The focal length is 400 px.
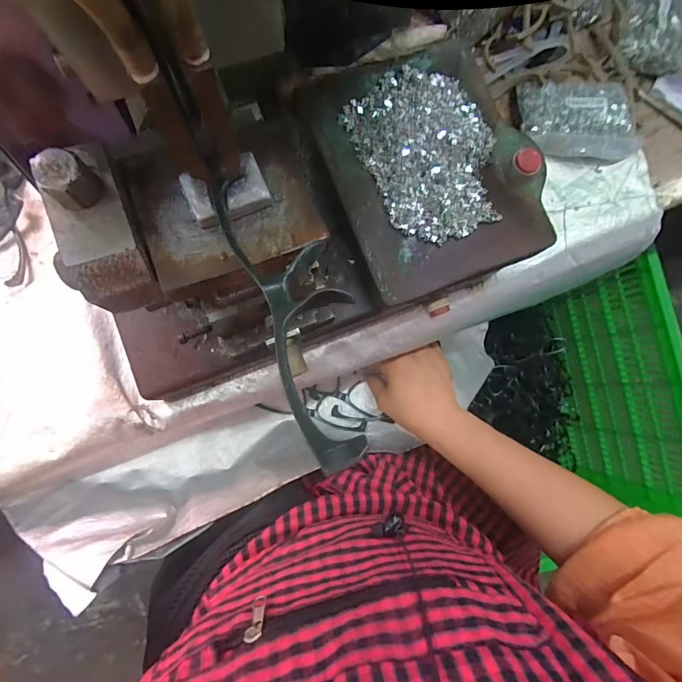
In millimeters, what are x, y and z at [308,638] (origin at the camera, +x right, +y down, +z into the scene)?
(-18, 159, 212)

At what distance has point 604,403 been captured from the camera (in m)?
1.430

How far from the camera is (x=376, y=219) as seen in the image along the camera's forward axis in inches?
12.67

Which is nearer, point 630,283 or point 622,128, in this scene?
point 622,128

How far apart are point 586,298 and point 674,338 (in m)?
0.332

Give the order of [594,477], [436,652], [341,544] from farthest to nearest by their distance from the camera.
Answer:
[594,477] > [341,544] > [436,652]

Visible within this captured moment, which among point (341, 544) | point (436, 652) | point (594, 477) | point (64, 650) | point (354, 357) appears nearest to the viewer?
point (436, 652)

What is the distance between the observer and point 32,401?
0.347m

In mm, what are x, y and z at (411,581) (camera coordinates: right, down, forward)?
(41, 140, 232)

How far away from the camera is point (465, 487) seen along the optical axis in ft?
1.463

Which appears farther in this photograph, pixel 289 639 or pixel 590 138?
pixel 590 138

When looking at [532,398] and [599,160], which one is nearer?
[599,160]

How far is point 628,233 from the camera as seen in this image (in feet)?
1.446

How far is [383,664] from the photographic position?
0.190 metres

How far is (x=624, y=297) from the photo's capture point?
1232mm

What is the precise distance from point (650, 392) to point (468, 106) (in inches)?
49.83

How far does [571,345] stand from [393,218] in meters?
1.475

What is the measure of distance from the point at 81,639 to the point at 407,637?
1352mm

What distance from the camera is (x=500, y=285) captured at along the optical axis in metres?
0.407

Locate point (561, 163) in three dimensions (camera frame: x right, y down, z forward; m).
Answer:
(0.239, -0.192, 0.430)

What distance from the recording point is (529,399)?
49.52 inches

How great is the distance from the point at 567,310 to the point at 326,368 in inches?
57.12

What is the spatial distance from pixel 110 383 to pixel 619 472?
166.2cm
